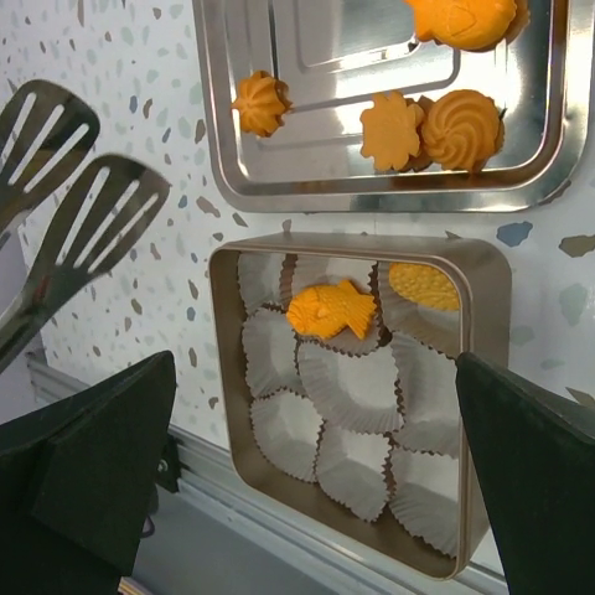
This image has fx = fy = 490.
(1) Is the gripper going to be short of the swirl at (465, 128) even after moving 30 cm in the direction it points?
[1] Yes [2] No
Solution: [2] No
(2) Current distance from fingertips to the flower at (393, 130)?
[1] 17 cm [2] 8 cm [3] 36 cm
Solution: [1] 17 cm
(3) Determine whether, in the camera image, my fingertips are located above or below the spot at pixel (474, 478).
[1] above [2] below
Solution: [1] above
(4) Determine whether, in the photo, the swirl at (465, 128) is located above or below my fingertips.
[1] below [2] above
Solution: [2] above
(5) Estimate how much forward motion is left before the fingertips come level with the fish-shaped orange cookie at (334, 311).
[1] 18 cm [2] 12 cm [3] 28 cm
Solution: [2] 12 cm
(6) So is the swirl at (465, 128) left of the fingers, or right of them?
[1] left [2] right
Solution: [2] right
